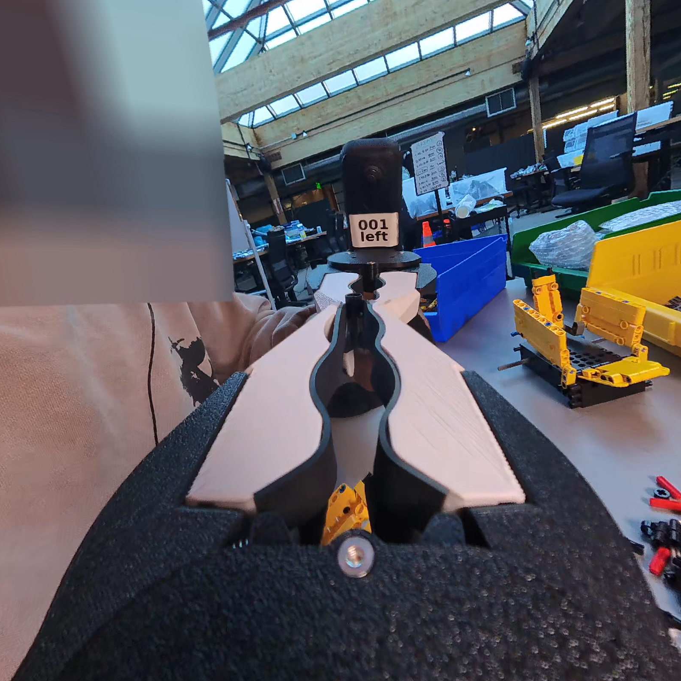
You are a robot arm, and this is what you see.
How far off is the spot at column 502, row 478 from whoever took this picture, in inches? It's 2.6 in away.
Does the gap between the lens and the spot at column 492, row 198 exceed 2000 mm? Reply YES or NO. YES.
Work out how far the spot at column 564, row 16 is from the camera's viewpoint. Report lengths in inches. Roughly 183.4 in.
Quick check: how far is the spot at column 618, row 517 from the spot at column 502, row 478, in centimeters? Looks like 20.4 cm.
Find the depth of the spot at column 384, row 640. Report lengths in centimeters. Estimated at 4.4 cm.
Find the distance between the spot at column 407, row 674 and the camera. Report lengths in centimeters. Estimated at 4.1 cm.
